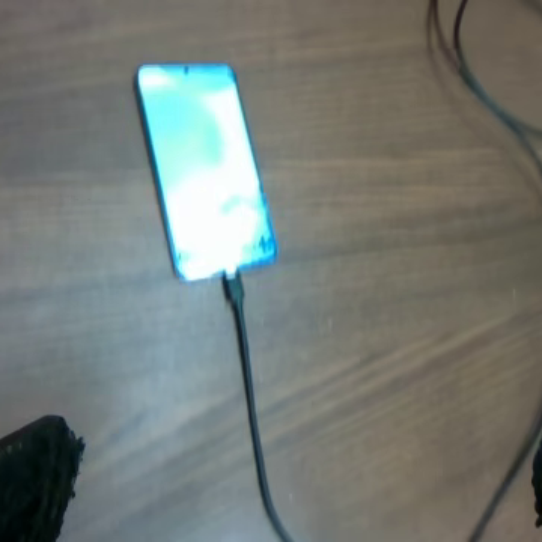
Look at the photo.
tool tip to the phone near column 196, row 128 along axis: 11.9 in
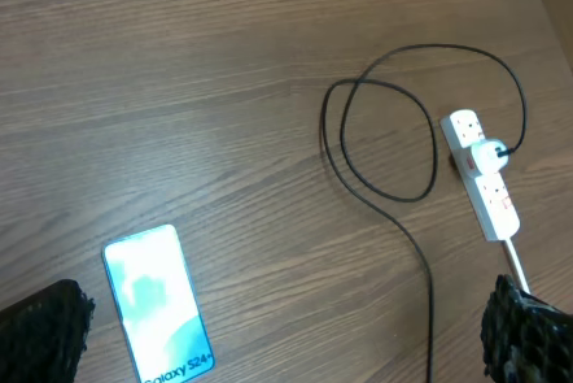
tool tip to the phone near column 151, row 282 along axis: 10.4 in
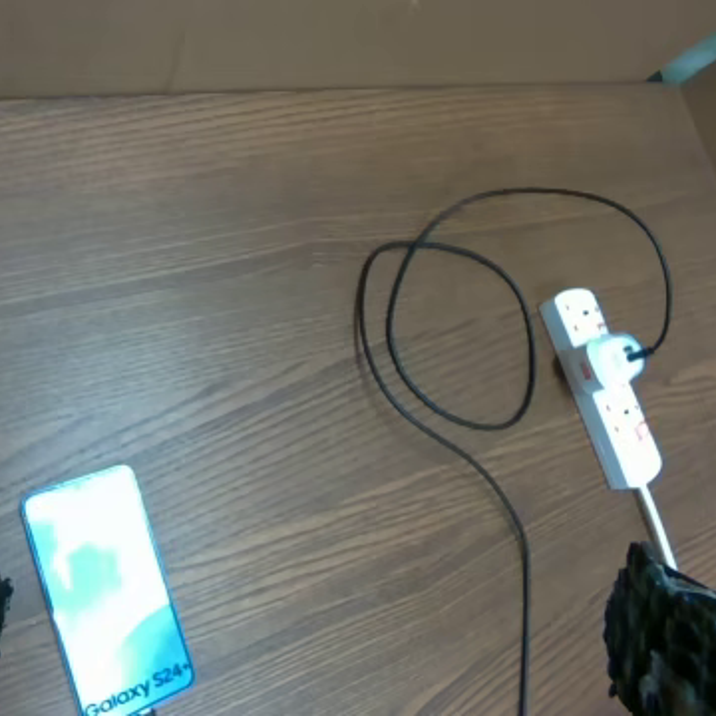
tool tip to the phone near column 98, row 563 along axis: 10.3 in
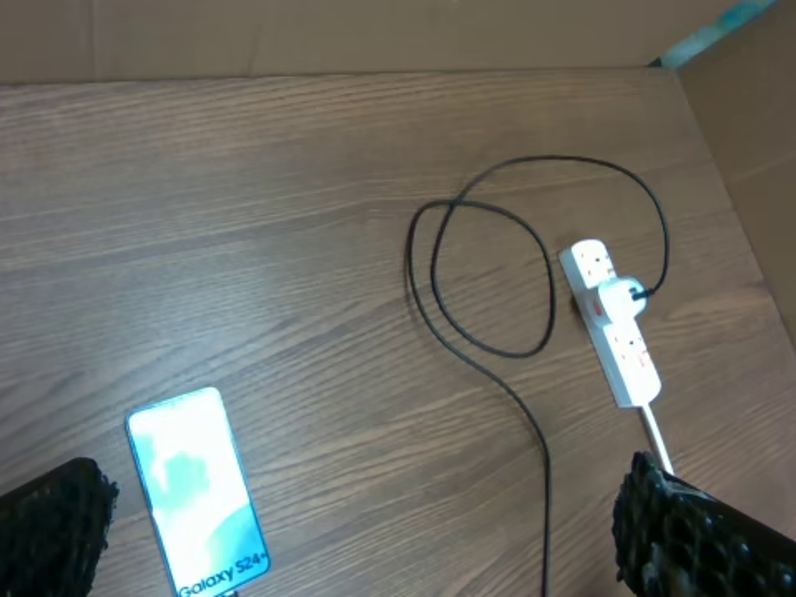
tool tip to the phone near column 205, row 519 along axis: 9.4 in
